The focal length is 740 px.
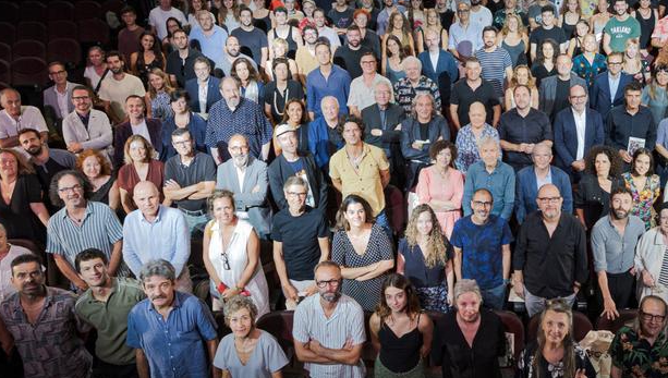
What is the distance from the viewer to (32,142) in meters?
5.51

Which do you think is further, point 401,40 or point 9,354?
point 401,40

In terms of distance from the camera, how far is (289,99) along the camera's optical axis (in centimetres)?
598

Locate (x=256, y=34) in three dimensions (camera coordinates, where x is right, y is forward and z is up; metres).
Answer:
(-0.77, 7.65, 1.57)

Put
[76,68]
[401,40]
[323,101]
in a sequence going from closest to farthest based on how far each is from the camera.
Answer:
[323,101], [401,40], [76,68]

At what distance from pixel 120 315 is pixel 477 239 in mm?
2006

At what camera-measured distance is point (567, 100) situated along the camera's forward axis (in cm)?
602

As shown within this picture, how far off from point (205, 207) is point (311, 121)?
124 centimetres

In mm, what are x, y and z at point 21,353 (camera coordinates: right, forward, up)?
(-1619, 4281, -857)

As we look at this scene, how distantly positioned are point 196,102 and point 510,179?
320 centimetres

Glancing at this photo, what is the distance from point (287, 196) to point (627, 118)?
2702 mm

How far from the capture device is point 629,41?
6.40m

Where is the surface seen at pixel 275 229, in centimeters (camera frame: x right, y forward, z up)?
(-35, 475, -25)

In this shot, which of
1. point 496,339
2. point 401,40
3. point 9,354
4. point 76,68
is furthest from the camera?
point 76,68

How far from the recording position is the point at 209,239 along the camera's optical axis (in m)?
4.67

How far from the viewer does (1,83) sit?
8501 mm

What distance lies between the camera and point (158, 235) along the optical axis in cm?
473

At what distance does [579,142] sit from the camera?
5.52 metres

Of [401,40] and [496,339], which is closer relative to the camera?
[496,339]

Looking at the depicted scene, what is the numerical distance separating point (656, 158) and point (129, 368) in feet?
13.9

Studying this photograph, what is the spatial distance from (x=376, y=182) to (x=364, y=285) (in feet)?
3.08

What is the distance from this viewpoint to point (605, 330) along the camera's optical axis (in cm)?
408

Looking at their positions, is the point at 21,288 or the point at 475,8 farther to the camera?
the point at 475,8
